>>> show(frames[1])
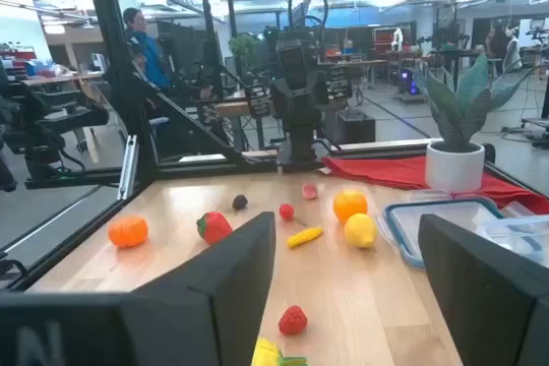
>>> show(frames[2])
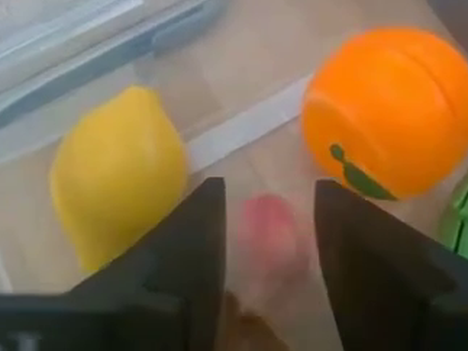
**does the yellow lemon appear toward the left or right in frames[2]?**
Left

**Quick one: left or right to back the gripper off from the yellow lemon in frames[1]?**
Left

